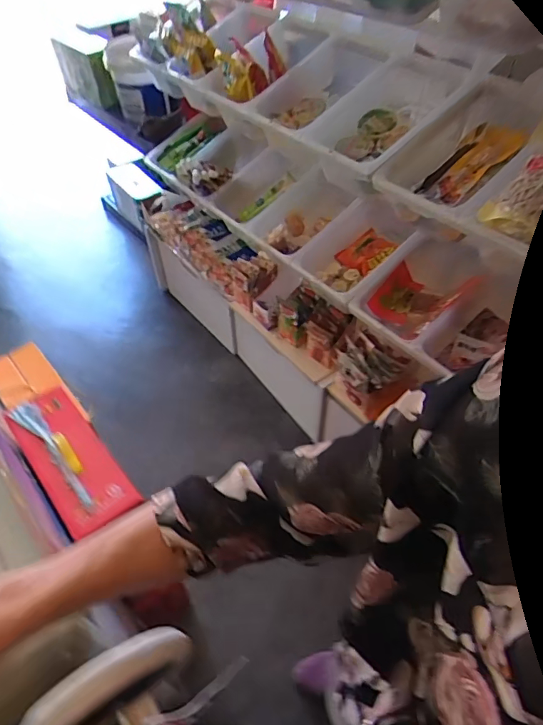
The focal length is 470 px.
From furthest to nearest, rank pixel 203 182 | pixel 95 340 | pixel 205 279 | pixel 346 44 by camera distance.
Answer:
pixel 95 340 > pixel 205 279 > pixel 203 182 > pixel 346 44

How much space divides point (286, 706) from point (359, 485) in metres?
1.132

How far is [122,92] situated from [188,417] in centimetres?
115.4

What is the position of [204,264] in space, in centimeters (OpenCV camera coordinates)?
(-22.4, -32.6, 157.6)

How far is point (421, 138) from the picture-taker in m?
0.923

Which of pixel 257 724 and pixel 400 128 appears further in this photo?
pixel 257 724

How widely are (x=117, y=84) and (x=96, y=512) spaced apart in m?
1.491

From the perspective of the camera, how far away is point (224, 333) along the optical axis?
5.696 ft

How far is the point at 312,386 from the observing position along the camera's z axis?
1312 millimetres

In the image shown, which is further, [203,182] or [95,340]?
[95,340]

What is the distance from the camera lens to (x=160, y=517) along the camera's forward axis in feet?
1.217

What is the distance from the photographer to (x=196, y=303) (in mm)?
1778

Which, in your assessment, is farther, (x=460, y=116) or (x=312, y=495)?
(x=460, y=116)

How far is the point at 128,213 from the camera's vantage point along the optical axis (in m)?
2.219

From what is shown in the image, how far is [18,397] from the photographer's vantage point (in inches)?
45.24

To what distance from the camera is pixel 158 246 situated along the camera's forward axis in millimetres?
1741

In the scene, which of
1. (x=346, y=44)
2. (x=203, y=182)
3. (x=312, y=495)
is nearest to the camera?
(x=312, y=495)

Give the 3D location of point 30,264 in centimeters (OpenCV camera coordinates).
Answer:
(-105.8, -42.8, 206.4)

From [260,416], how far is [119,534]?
1.255m

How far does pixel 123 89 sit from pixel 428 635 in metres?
1.839

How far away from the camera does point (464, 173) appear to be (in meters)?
0.877

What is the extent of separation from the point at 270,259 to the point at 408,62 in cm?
58.4

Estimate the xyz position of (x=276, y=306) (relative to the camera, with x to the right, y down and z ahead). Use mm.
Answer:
(14, -161, 1347)
